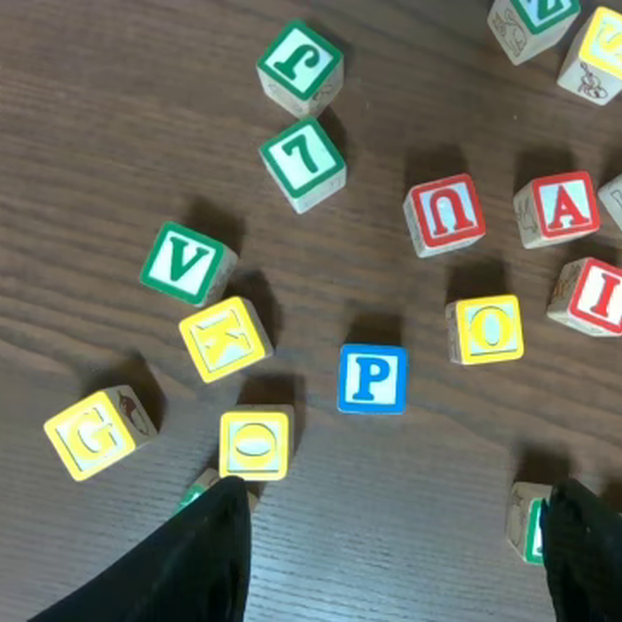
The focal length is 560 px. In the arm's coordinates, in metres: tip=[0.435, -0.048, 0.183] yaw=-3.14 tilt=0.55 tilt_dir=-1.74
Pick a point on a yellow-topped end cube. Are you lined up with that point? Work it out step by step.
Yellow-topped end cube: pixel (482, 318)
Where the gripper would land: (352, 414)
Error right in the picture ≈ 0.059 m
Error up in the picture ≈ 0.044 m
Picture right, in the arm's axes = (cos(yaw), sin(yaw)) = (cos(-3.14), sin(-3.14)) = (-1.000, -0.002)
Picture up, in the arm's axes = (-sin(yaw), cos(yaw)) = (0.002, -1.000)
Move = error right * picture right + error up * picture up = 0.059 * (-1.000, -0.002) + 0.044 * (0.002, -1.000) = (-0.059, -0.044) m
New position = tip + move = (0.435, -0.048) + (-0.059, -0.044) = (0.376, -0.092) m
Distance to move = sqrt((-0.059)^2 + (-0.044)^2) = 0.074 m
Lined up (within 0.02 m)? 0.074 >= 0.02, so no
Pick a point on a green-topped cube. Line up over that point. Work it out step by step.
Green-topped cube: pixel (303, 59)
Where the gripper would land: (352, 414)
Error right in the picture ≈ -0.025 m
Error up in the picture ≈ 0.162 m
Picture right, in the arm's axes = (cos(yaw), sin(yaw)) = (cos(-3.14), sin(-3.14)) = (-1.000, -0.002)
Picture up, in the arm's axes = (-sin(yaw), cos(yaw)) = (0.002, -1.000)
Move = error right * picture right + error up * picture up = -0.025 * (-1.000, -0.002) + 0.162 * (0.002, -1.000) = (0.025, -0.162) m
New position = tip + move = (0.435, -0.048) + (0.025, -0.162) = (0.460, -0.210) m
Distance to move = sqrt(0.025^2 + (-0.162)^2) = 0.164 m
Lined up before the move (within 0.02 m)? 0.164 >= 0.02, so no
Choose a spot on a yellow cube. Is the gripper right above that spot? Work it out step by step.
Yellow cube: pixel (99, 431)
Where the gripper would land: (352, 414)
Error right in the picture ≈ -0.109 m
Error up in the picture ≈ -0.008 m
Picture right, in the arm's axes = (cos(yaw), sin(yaw)) = (cos(-3.14), sin(-3.14)) = (-1.000, -0.002)
Picture up, in the arm's axes = (-sin(yaw), cos(yaw)) = (0.002, -1.000)
Move = error right * picture right + error up * picture up = -0.109 * (-1.000, -0.002) + (-0.008) * (0.002, -1.000) = (0.109, 0.008) m
New position = tip + move = (0.435, -0.048) + (0.109, 0.008) = (0.544, -0.040) m
Distance to move = sqrt(0.109^2 + 0.008^2) = 0.109 m
Lined up (within 0.02 m)? 0.109 >= 0.02, so no
